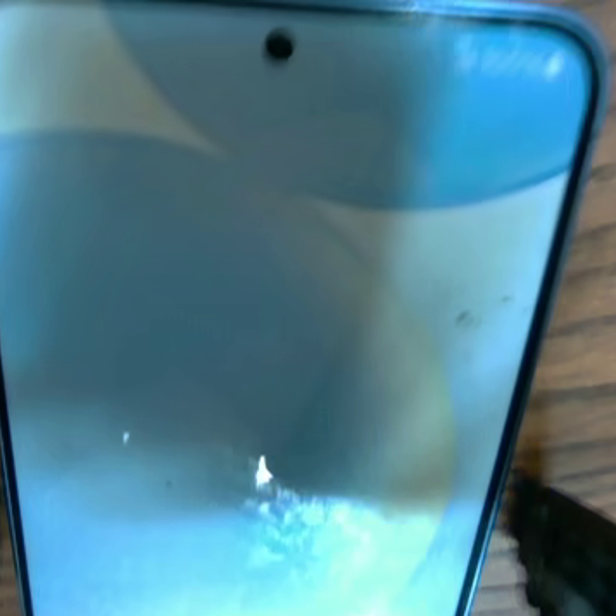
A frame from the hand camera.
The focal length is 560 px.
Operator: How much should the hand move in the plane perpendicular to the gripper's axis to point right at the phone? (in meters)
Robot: 0.002 metres to the right and 0.058 metres up in the gripper frame.
